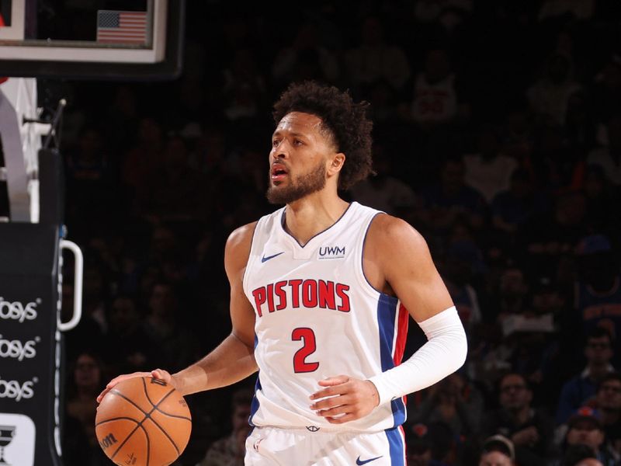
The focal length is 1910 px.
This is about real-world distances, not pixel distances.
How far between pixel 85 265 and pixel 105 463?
241 centimetres

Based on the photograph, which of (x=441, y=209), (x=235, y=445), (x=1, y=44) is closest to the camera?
(x=1, y=44)

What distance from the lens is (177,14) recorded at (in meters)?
6.84

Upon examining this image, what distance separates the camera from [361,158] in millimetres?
7152

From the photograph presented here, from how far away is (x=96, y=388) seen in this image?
12.4 m

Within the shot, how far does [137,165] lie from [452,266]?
317 centimetres

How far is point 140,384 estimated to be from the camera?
20.7 ft

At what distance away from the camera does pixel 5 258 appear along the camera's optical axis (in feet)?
30.5

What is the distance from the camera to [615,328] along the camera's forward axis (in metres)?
13.3

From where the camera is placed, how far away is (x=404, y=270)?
6234 mm

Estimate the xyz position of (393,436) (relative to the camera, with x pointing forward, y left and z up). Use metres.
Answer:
(6.18, -0.27, -0.66)

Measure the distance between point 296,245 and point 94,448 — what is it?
5651 millimetres

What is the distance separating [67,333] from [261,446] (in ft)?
23.8

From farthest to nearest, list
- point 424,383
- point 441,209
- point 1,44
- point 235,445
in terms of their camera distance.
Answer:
1. point 441,209
2. point 235,445
3. point 1,44
4. point 424,383

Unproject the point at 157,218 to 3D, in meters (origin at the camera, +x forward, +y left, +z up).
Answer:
(14.99, 1.20, 0.11)

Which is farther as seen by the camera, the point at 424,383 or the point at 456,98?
the point at 456,98

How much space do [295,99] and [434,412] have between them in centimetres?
556

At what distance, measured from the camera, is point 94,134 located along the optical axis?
51.4 ft

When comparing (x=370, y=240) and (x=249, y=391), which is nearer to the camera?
(x=370, y=240)

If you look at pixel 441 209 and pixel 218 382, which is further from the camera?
pixel 441 209

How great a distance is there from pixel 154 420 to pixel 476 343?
7.23m

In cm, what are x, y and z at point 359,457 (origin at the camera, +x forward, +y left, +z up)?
(600, -15, -71)

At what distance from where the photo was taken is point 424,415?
12273 mm
